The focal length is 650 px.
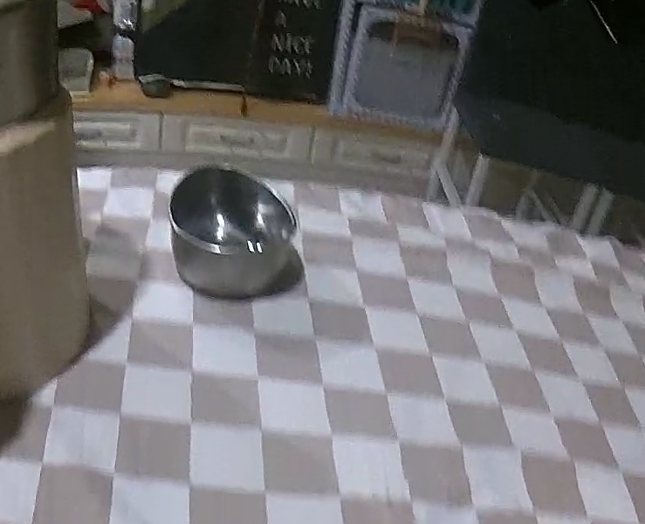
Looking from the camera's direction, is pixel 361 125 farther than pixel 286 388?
Yes

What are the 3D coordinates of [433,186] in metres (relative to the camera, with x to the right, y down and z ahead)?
(0.369, -0.261, 2.157)

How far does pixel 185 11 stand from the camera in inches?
74.19

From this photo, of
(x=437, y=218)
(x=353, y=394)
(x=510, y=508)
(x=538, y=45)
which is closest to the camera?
(x=510, y=508)

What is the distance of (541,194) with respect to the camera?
2.080 meters

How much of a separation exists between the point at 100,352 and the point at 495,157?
151.2 centimetres

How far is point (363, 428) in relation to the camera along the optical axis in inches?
14.18

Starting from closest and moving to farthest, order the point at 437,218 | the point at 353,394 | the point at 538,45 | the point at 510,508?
1. the point at 510,508
2. the point at 353,394
3. the point at 437,218
4. the point at 538,45

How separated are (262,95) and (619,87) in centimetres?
114.1

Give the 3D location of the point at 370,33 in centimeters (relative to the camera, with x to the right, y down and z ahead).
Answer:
(15.9, -69.6, 188.8)

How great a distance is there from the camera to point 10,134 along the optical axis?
264 mm

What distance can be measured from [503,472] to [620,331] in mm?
217

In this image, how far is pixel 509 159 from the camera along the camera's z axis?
171.7 centimetres

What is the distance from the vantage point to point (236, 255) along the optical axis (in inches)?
15.98

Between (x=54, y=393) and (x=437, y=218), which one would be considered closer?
(x=54, y=393)

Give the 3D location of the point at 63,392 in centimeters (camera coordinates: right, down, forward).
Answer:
(-14.4, 6.9, 33.7)

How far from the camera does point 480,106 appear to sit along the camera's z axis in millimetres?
1883

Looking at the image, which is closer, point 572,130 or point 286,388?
point 286,388

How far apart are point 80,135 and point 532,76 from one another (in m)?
1.411

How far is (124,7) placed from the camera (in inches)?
76.99

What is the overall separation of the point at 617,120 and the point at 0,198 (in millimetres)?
2097

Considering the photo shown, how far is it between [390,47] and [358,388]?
1.708 meters

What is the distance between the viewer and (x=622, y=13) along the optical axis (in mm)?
1780
